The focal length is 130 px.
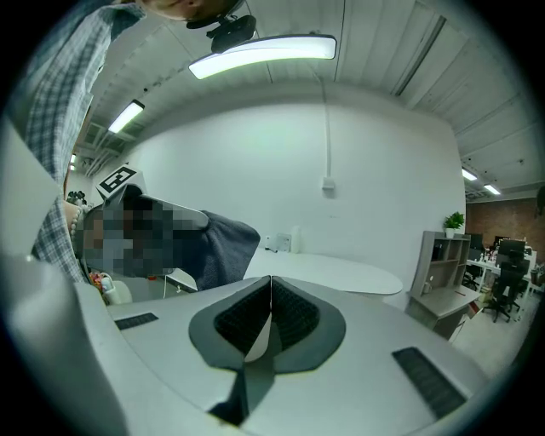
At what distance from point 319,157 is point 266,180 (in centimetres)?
49.6

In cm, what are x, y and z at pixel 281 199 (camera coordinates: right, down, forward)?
(8.3, -13.7, 106.8)

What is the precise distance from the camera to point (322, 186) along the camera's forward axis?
39.23 inches

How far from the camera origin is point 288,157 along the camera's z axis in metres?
1.06

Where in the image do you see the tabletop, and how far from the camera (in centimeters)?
(341,273), 64.3 centimeters

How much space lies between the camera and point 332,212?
0.98m

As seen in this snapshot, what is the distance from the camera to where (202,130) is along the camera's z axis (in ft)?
4.23

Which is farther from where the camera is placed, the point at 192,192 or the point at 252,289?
the point at 192,192

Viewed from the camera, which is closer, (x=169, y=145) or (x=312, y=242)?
(x=312, y=242)

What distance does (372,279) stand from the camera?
547 mm

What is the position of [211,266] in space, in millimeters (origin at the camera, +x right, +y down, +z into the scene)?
(-82, 70, 161)

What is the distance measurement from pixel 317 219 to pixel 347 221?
254 mm

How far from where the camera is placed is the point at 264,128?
1.11 metres

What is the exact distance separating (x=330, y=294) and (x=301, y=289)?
0.02 metres

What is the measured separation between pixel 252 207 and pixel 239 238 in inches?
36.66

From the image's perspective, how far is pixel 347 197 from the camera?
37.50 inches

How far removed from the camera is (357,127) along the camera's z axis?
0.92 m

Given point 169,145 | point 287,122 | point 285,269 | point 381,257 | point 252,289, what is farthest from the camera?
point 169,145
